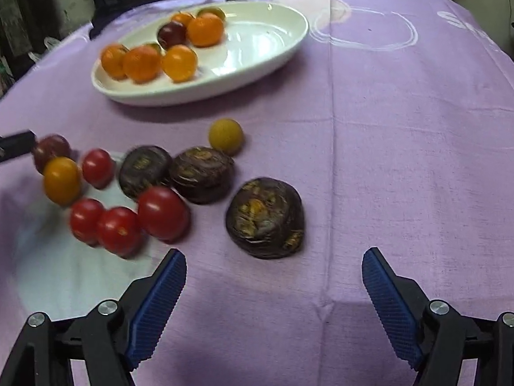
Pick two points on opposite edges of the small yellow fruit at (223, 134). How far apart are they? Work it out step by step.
True size ≈ 2.6 cm
Opposite edges: (210, 128), (242, 143)
Size in the image = sqrt((242 - 210)^2 + (143 - 128)^2) = 35 px
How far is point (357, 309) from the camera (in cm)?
12.4
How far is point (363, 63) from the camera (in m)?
0.26
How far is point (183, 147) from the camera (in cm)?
20.6
